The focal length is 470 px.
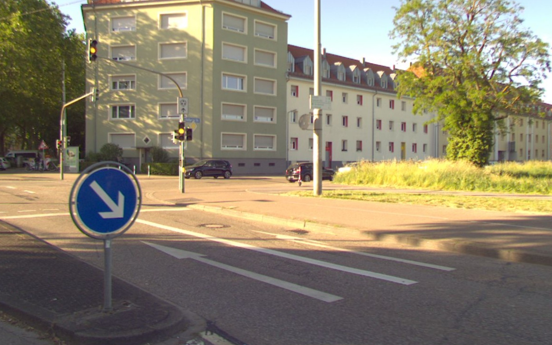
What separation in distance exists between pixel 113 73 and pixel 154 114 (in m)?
6.44

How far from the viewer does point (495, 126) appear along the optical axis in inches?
1518

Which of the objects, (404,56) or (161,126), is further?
(161,126)

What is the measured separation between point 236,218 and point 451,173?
17.2 metres

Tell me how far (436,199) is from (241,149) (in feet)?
117

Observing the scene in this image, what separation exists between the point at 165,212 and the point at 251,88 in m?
38.5

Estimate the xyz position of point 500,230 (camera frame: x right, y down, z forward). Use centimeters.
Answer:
(407, 103, 859)

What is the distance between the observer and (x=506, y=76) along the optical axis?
32.5 meters

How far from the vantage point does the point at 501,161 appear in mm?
41845

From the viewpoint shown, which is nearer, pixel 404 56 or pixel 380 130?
pixel 404 56

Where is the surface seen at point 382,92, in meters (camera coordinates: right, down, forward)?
(14.47, -10.59, 63.53)

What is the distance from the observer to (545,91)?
33389 millimetres

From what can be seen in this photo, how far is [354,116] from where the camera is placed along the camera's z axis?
59.9 metres

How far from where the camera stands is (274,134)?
167 feet

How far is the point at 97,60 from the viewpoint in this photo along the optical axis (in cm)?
4817

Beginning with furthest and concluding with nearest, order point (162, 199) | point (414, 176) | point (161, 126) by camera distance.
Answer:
point (161, 126), point (414, 176), point (162, 199)

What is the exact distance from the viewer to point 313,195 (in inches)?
587

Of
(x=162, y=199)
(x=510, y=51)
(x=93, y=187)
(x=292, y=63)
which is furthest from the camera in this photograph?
(x=292, y=63)

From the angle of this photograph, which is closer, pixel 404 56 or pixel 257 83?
pixel 404 56

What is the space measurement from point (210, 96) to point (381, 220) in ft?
122

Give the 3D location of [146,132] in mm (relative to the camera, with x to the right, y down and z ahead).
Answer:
(-13073, -3955, 47401)

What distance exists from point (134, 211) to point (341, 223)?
4872mm

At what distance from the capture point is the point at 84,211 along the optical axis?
425 inches
